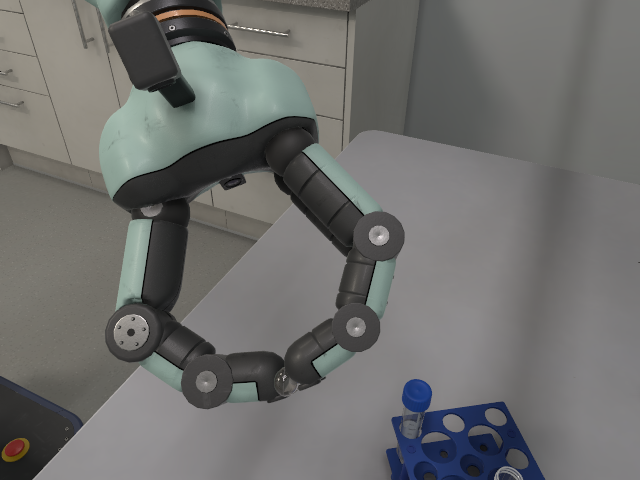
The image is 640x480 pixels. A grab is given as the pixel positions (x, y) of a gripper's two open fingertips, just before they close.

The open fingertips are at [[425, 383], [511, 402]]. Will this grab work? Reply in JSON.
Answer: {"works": false, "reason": "misses"}

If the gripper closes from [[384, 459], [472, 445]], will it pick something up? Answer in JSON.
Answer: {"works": false, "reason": "misses"}

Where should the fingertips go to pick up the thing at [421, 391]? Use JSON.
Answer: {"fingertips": [[384, 407], [440, 423]]}

